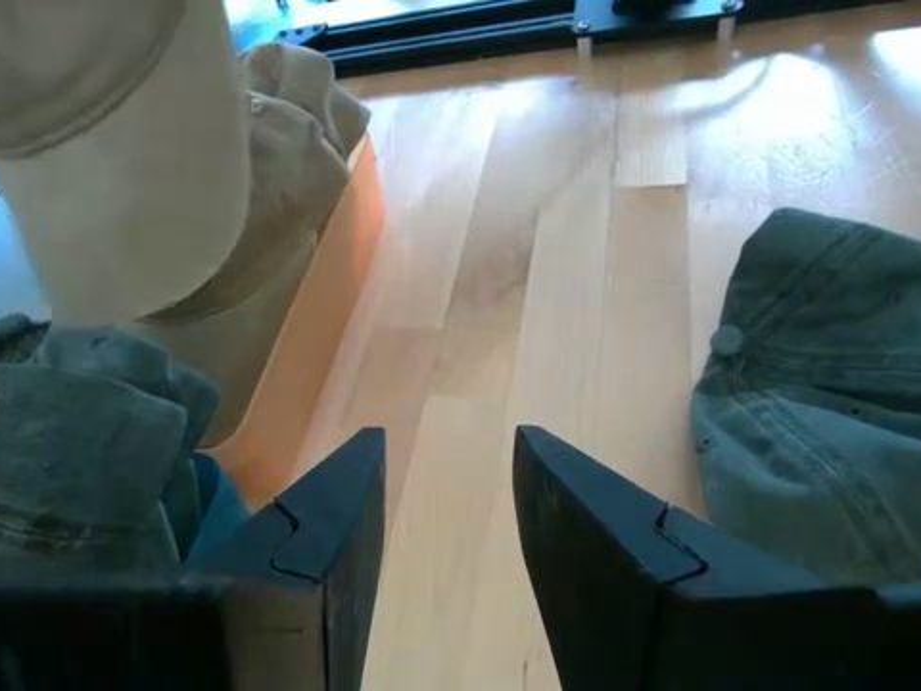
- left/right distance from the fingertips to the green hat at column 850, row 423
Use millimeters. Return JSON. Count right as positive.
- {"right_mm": 170}
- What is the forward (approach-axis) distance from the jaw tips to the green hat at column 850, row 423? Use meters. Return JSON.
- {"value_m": 0.123}
